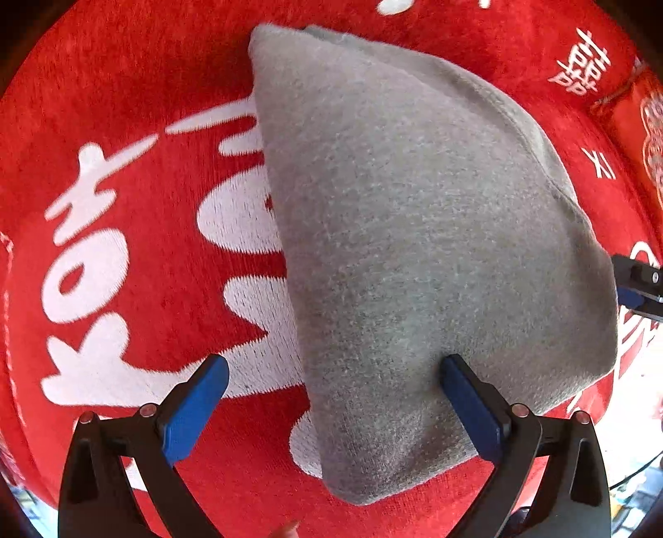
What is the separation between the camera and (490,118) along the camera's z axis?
12.1 cm

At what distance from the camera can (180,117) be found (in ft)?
0.507

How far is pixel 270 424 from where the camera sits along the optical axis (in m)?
0.113

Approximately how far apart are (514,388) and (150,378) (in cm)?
19.8

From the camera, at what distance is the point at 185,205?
0.445ft

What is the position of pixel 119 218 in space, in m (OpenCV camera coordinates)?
(-0.155, -0.045, 0.132)

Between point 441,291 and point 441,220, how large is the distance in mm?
31

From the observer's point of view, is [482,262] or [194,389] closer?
[194,389]

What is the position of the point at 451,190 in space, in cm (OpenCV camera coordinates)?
(5.5, -4.2, 10.4)

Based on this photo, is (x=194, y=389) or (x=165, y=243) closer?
(x=194, y=389)

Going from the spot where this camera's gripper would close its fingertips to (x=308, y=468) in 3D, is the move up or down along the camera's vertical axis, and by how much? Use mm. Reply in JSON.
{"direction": "down", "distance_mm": 67}

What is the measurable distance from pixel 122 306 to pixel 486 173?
22.7cm

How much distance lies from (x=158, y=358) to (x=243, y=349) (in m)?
0.054

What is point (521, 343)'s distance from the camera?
4.09 inches

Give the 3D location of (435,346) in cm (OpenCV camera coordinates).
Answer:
(4.4, 2.8, 10.1)

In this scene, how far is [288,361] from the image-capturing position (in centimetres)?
12.1

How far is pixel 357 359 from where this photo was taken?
97 millimetres

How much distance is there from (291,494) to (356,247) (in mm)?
139

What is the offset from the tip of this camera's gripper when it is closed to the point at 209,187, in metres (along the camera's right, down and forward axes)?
(-0.078, -0.094, 0.009)

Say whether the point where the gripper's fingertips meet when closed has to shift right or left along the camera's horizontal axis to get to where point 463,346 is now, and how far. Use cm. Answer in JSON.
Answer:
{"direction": "right", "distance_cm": 5.9}

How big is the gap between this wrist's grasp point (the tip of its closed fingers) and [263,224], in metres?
0.076

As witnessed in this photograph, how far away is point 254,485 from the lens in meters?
0.103

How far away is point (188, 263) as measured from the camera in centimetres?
12.7

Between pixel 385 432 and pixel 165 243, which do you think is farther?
pixel 165 243
